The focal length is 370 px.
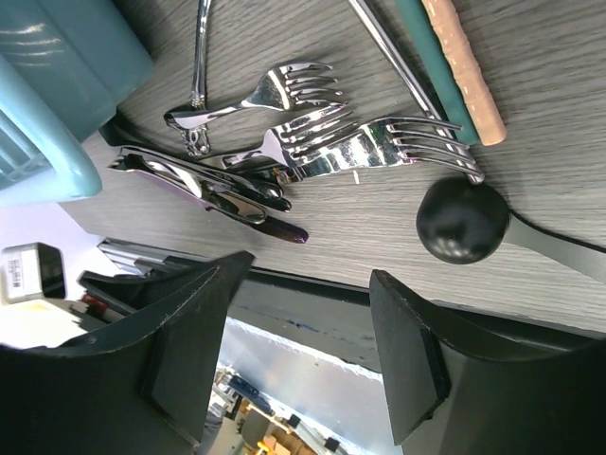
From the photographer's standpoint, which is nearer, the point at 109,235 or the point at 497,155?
the point at 497,155

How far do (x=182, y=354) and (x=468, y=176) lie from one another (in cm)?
12.6

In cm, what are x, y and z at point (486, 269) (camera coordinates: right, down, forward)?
(9.3, 2.2, 18.8)

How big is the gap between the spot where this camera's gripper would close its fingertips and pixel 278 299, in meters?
0.242

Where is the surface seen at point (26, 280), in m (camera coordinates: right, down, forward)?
(-0.195, 0.037, 0.258)

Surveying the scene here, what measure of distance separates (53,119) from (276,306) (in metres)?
0.299

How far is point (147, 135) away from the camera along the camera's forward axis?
11.65 inches

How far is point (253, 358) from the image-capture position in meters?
0.655

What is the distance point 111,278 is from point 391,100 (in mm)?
218

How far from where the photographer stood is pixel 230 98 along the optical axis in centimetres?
20.8

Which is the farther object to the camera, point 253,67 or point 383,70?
point 253,67

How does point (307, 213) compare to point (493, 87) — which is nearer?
point (493, 87)

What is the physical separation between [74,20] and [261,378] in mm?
700

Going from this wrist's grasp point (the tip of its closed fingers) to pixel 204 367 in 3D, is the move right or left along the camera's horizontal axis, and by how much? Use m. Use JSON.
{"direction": "left", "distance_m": 0.028}

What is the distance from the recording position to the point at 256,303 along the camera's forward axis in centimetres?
43.2

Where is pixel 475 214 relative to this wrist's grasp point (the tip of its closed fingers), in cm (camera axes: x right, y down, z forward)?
(7.2, -2.3, 0.0)

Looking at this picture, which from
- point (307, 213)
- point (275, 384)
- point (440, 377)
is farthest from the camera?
point (275, 384)

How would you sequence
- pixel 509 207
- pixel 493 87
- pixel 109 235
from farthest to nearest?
1. pixel 109 235
2. pixel 509 207
3. pixel 493 87

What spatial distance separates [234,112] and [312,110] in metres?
0.059

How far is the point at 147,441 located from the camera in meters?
0.077

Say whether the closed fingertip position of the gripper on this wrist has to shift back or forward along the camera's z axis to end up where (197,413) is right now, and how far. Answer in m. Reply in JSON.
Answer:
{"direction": "back", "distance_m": 0.043}

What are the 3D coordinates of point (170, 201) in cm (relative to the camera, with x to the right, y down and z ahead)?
(-13.3, -2.6, 36.8)

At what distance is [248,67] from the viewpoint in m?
0.184

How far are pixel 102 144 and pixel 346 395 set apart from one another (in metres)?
0.415

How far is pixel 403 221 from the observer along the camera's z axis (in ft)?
0.649

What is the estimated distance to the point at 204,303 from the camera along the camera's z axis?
0.370ft

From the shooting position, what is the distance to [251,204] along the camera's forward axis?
0.265 metres
